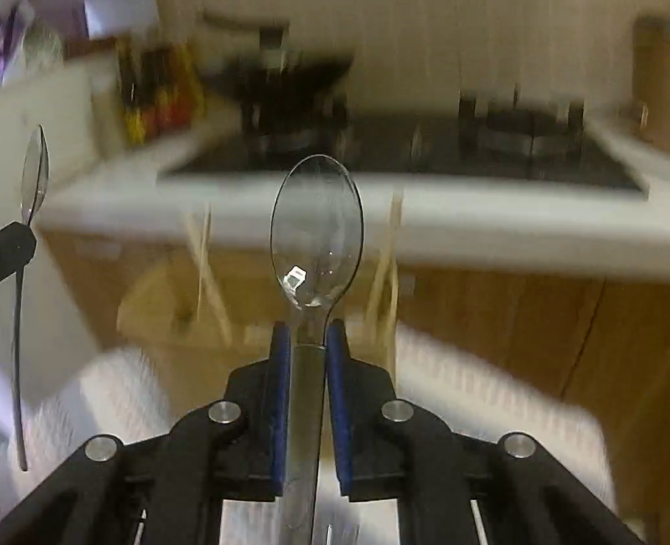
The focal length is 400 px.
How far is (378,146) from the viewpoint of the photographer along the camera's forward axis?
1.964 feet

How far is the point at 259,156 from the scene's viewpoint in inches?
25.14

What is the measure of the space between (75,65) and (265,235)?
69.7cm

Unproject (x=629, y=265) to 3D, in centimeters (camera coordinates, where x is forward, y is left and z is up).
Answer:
(34.6, -32.2, 0.0)

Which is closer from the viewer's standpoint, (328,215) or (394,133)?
(328,215)

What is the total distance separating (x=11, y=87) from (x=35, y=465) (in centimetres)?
72.2

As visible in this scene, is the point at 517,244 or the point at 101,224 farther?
the point at 101,224

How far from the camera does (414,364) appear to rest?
14.78 inches

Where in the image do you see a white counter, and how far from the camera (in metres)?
(506, 221), 0.375 metres

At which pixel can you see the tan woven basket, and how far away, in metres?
[176,305], 0.300 metres

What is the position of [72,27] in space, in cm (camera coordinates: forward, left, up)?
(95.4, 90.3, 83.3)

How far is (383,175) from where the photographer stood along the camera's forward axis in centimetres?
49.5

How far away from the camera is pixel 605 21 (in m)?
0.61

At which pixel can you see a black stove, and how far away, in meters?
(409, 143), 0.600 meters

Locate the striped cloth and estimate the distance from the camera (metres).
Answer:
(513, 393), 0.323 metres

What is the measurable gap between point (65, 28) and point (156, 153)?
779mm

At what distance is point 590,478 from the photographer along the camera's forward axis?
0.24 m

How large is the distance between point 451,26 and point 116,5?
100.3cm

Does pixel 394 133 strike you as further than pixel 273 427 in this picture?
Yes

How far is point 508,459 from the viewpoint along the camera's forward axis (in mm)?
66

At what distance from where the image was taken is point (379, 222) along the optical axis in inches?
16.27
